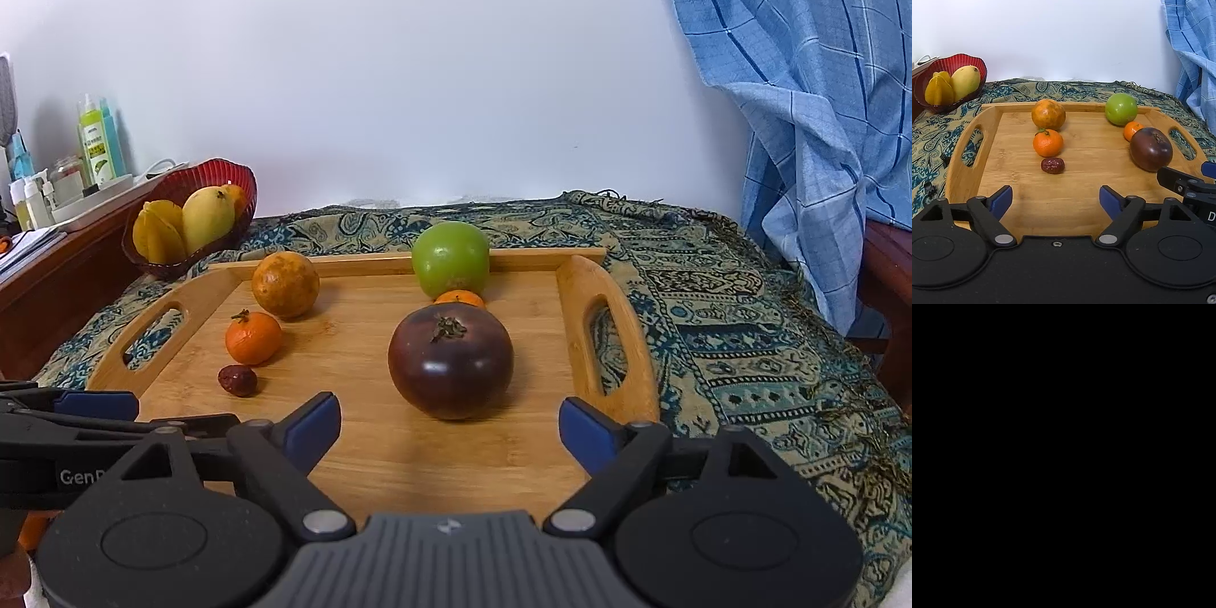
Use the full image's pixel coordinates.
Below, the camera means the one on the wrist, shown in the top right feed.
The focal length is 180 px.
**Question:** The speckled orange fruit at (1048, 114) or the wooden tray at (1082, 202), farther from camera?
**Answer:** The speckled orange fruit.

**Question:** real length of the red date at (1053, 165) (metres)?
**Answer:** Roughly 0.029 metres.

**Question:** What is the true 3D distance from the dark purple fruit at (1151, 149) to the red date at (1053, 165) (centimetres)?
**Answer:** My estimate is 12.7 centimetres.

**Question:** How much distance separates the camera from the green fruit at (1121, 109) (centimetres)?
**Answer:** Maybe 28.1 centimetres.

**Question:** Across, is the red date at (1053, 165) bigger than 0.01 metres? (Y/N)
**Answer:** Y

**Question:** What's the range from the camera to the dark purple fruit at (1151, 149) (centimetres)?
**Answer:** Its depth is about 20.4 centimetres.

